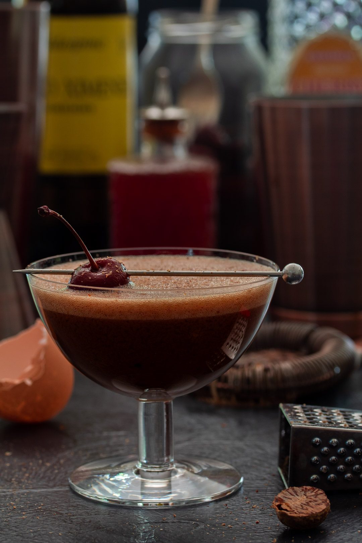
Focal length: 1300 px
Q: The bottle with red liquid located at (163, 183) width? A rough figure will do.
A: 61 millimeters
Q: The metal cocktail pick located at (286, 274): how long? A rough figure will do.
A: 110 millimeters
Q: How far is the bottle with red liquid located at (163, 183) from where the picture was taken? A rough figure will do.
A: 739 millimeters
Q: What's the real length of the cocktail coupe glass located at (154, 365), longest dimension? A rough figure will do.
A: 99 millimeters
